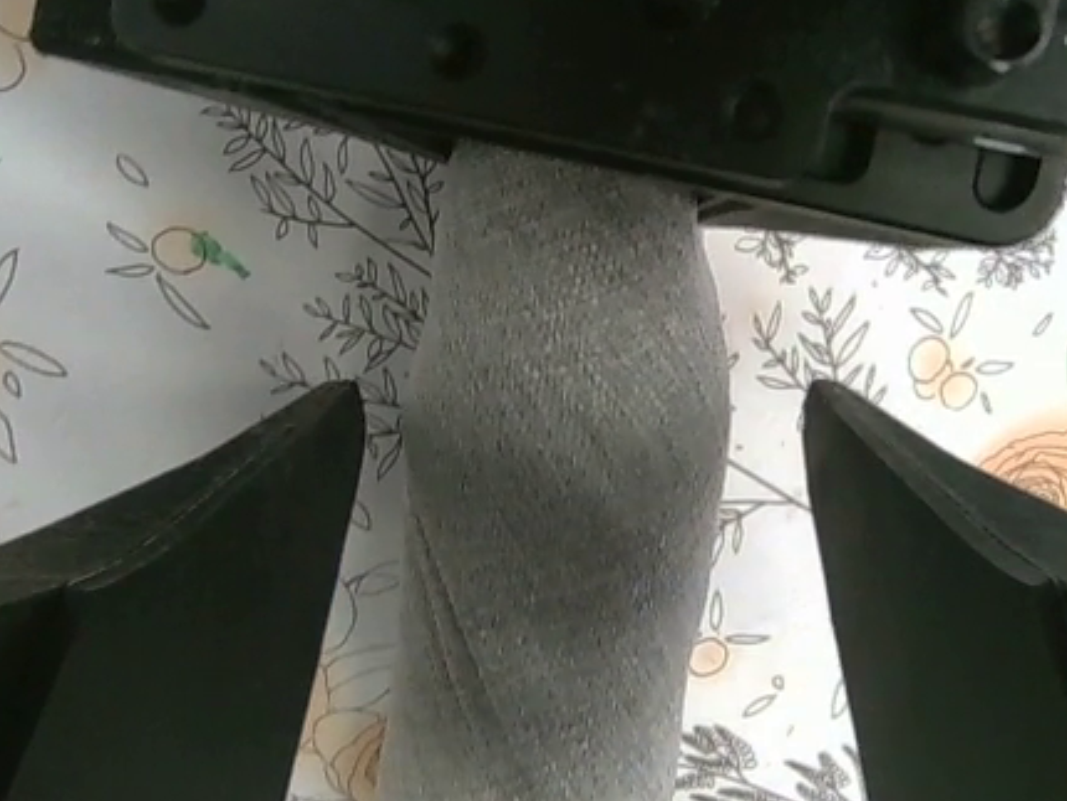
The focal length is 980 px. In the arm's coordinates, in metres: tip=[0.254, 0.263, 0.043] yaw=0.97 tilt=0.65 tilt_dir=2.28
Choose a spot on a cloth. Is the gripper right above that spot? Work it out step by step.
Cloth: pixel (68, 271)
Going straight down, the gripper lands at: (579, 406)
Error right in the image: about -0.079 m
Error up in the image: about 0.018 m
Image right, in the arm's axes = (cos(yaw), sin(yaw)) = (cos(0.97), sin(0.97)) = (0.565, 0.825)
Image up, in the arm's axes = (-sin(yaw), cos(yaw)) = (-0.825, 0.565)
Move = error right * image right + error up * image up = -0.079 * (0.565, 0.825) + 0.018 * (-0.825, 0.565) = (-0.059, -0.055) m
New position = tip + move = (0.254, 0.263) + (-0.059, -0.055) = (0.195, 0.208) m
Length of the move = sqrt((-0.059)^2 + (-0.055)^2) = 0.081 m
Lined up (within 0.02 m)? 0.081 >= 0.02, so no
